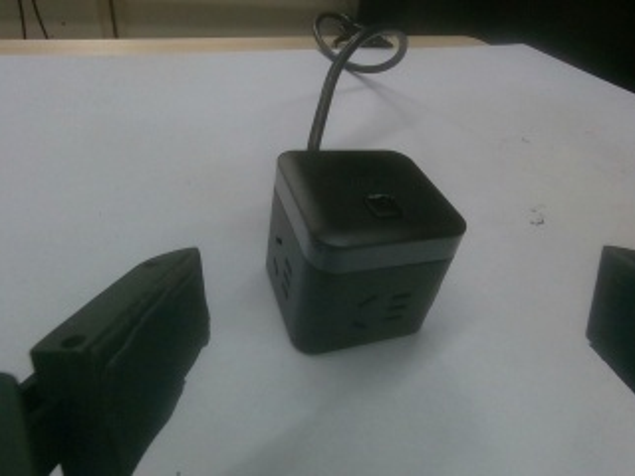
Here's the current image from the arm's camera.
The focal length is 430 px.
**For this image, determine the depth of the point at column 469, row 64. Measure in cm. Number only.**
51.9

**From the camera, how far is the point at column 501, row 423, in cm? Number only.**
15.7

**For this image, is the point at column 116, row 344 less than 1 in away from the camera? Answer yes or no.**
No.

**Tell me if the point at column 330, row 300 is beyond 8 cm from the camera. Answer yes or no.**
Yes.

